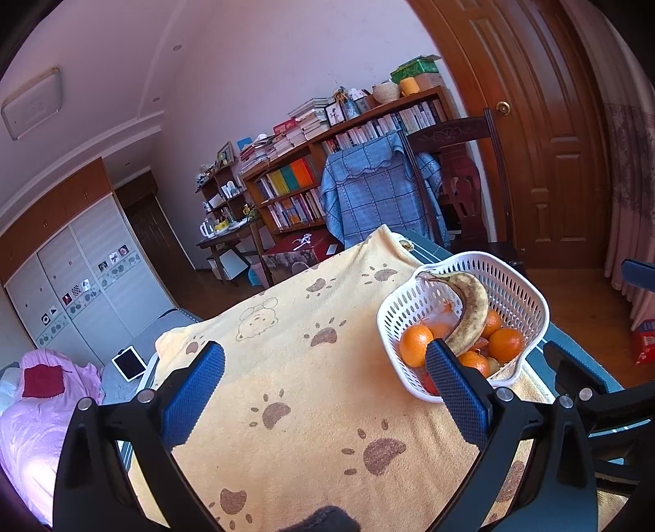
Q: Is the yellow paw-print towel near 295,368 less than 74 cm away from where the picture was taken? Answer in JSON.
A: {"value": true}
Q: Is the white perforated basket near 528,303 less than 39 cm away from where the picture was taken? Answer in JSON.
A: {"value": true}
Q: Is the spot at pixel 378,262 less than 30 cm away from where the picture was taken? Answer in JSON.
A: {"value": false}
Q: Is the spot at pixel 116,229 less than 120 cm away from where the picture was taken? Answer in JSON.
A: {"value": false}
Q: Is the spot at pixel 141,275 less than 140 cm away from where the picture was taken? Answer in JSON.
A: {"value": false}
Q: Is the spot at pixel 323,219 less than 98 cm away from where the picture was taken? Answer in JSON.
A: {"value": false}
